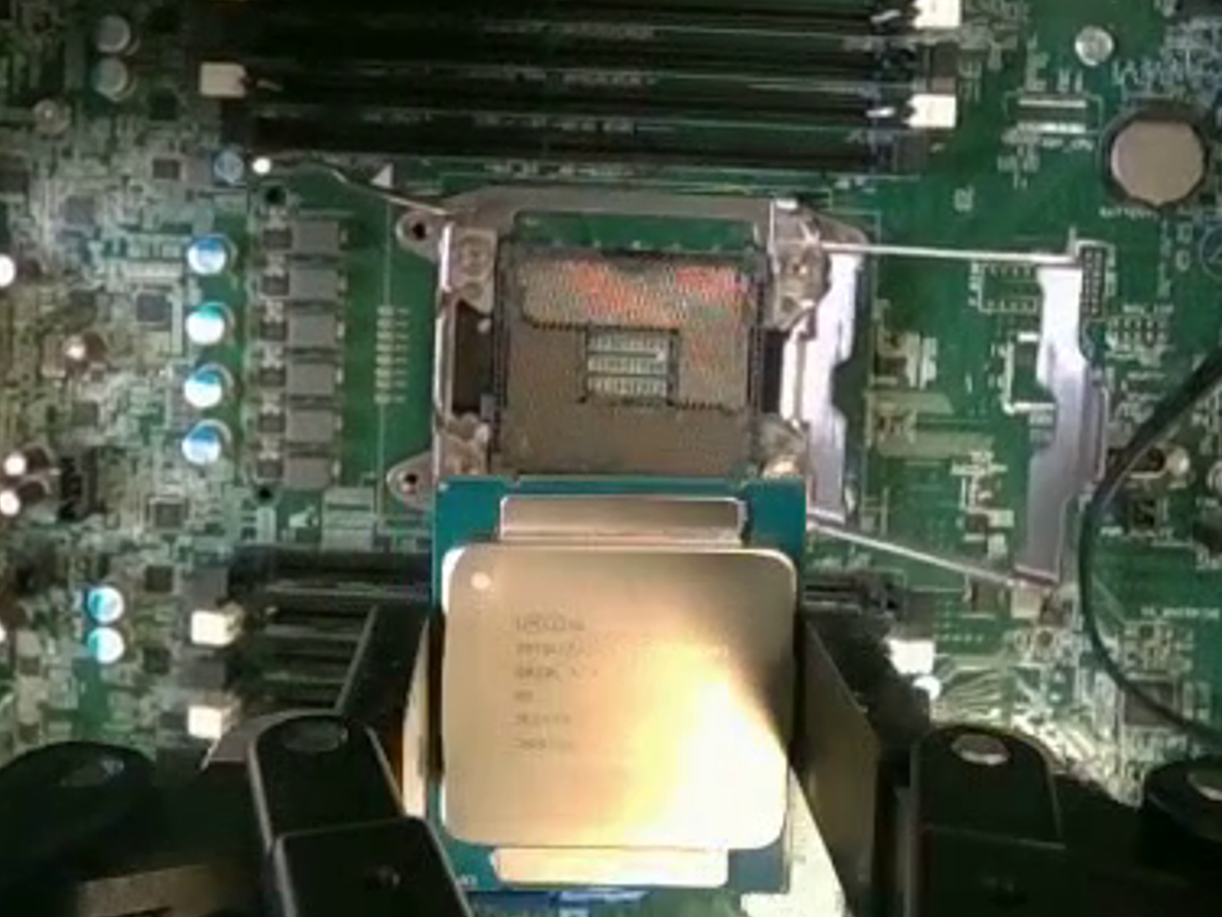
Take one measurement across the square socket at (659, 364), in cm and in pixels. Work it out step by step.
True size ≈ 5.7 cm
Edge pixels: (495, 358), (758, 369)
Size in pixels = √((758 - 495)² + (369 - 358)²) = 263 px
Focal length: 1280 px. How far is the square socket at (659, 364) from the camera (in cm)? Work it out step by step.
Depth = focal length · true size / size in pixels = 1280 · 5.7 / 263 = 27.7 cm
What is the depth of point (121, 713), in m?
0.290
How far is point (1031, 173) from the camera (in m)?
0.283
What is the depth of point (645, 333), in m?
0.279
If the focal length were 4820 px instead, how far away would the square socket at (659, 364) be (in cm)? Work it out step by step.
Depth = focal length · true size / size in pixels = 4820 · 5.7 / 263 = 104.5 cm
